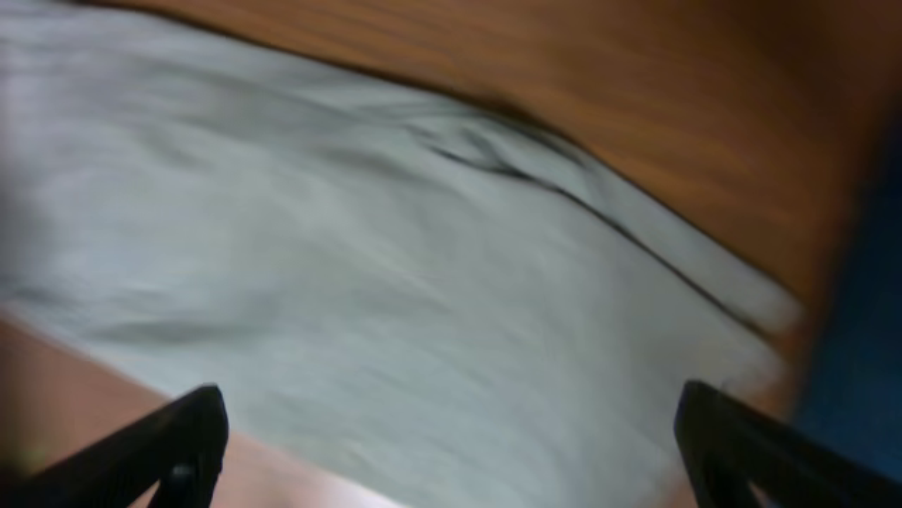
Query: Is the navy garment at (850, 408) located at the right of the gripper, in this picture?
a: No
b: Yes
Result: b
Query: Robot, how far forward along the approach axis is the navy garment from your fingertips?
a: 18.6 cm
b: 83.2 cm
c: 39.3 cm
Result: a
